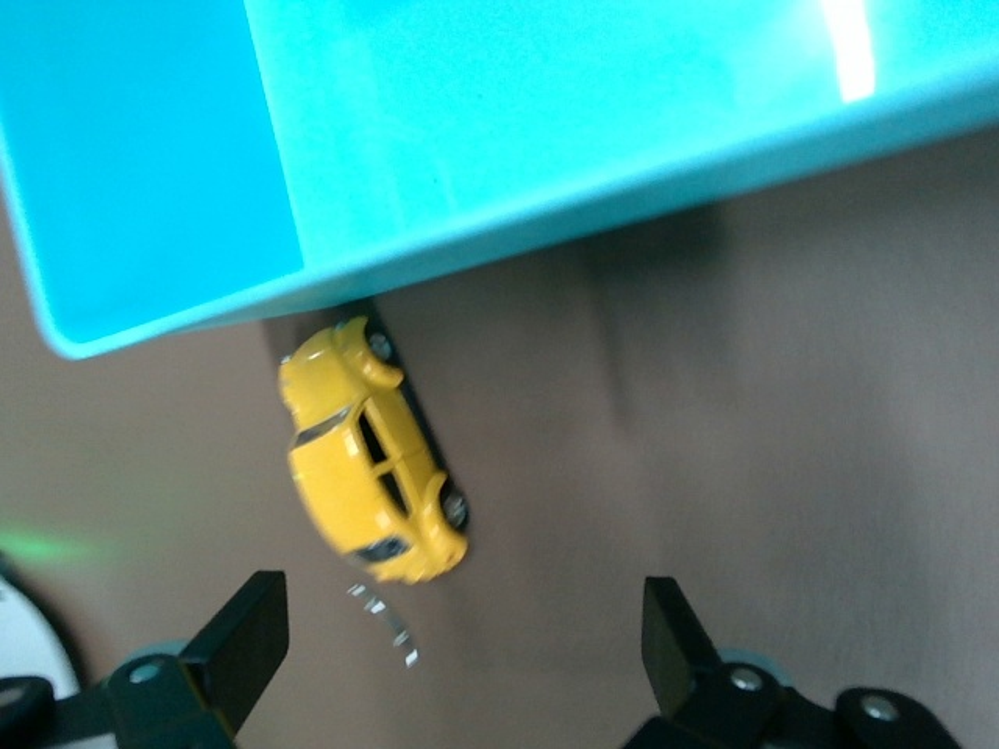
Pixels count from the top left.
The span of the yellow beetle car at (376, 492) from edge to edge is 5.1 centimetres.
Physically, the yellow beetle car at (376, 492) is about 10.2 centimetres in length.
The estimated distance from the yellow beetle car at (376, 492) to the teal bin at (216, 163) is 13.7 centimetres.
